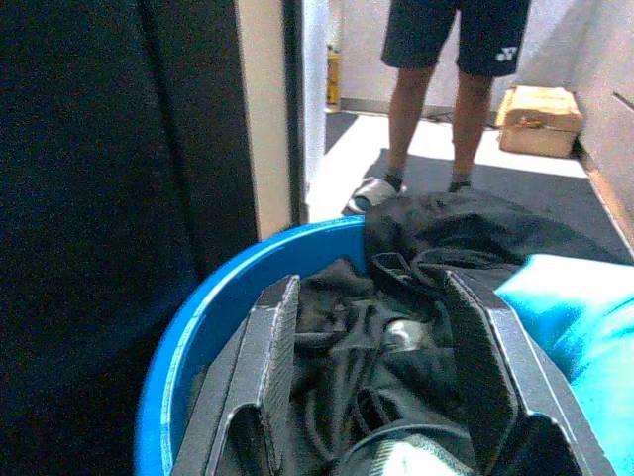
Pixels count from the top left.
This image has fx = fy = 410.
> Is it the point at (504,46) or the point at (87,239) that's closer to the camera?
The point at (87,239).
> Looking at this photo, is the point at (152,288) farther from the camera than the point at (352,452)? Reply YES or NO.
YES.
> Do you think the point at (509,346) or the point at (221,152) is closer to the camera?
The point at (509,346).
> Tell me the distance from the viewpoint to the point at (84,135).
Approx. 0.195 m.
